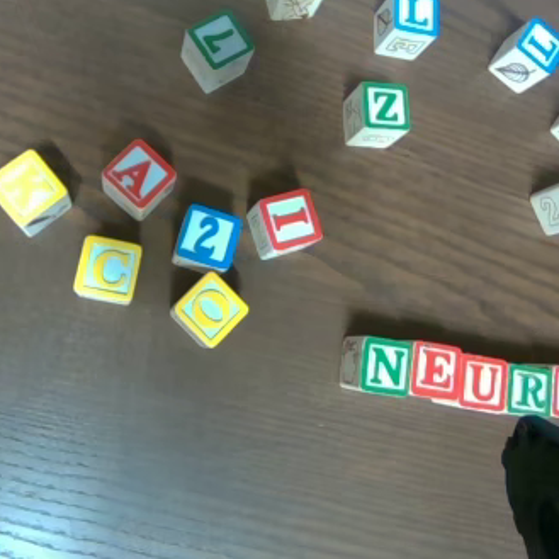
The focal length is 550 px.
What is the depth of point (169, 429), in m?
0.304
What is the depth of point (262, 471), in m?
0.311
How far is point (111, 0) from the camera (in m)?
0.338
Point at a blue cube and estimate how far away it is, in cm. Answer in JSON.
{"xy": [206, 238], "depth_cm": 29.4}
